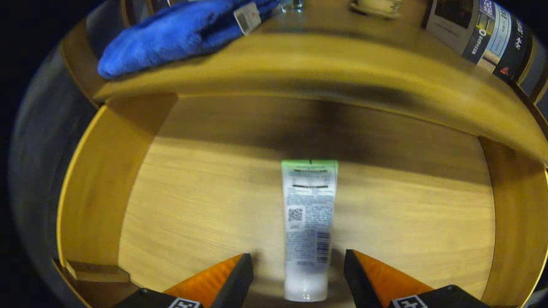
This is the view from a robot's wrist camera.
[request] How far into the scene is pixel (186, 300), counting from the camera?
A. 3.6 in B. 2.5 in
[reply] B
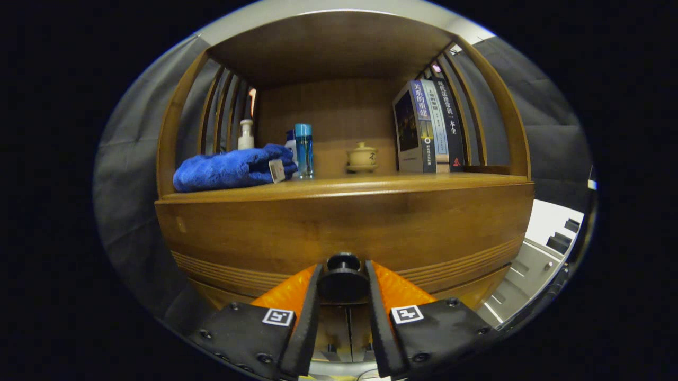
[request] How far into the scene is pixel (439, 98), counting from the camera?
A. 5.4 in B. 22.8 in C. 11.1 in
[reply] C
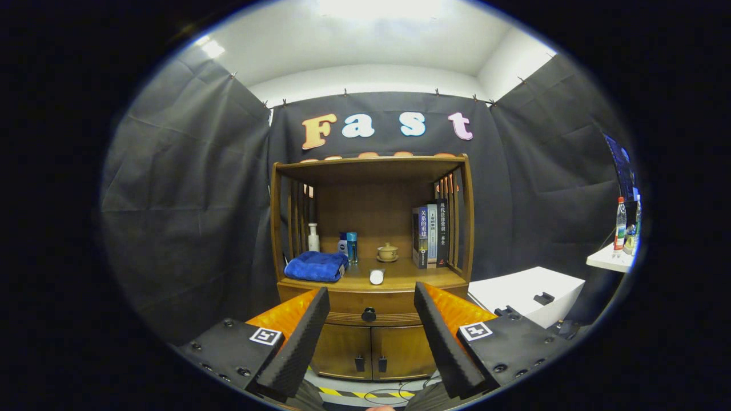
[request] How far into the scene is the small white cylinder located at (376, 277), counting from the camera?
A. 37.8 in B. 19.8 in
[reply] B
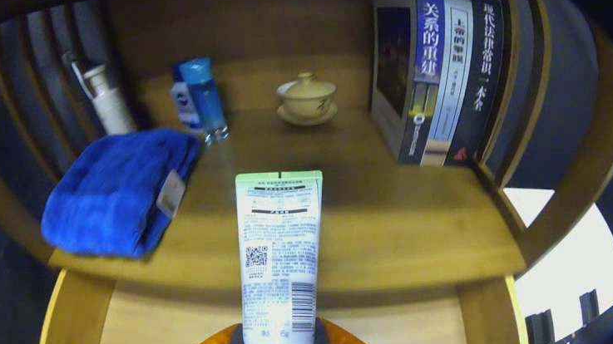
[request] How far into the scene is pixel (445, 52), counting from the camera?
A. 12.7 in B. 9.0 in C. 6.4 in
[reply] B
